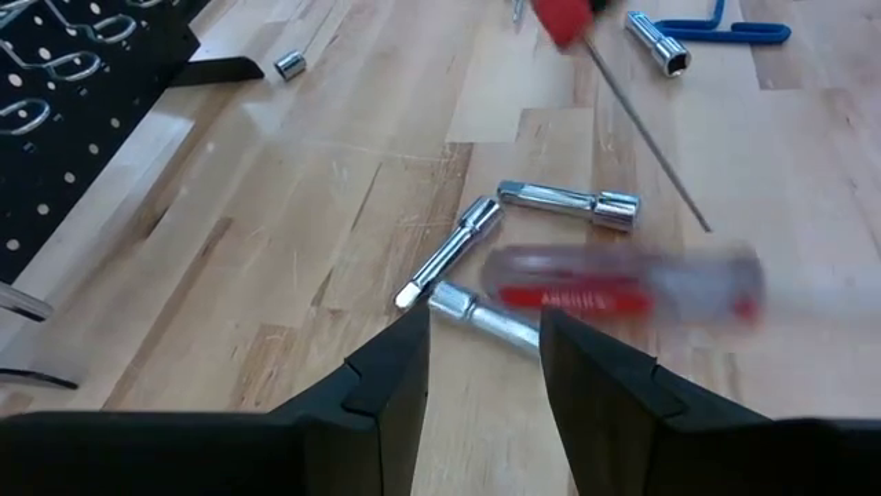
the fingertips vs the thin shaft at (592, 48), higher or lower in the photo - lower
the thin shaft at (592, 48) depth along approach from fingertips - 23.0cm
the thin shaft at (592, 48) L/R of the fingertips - right
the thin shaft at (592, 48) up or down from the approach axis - up
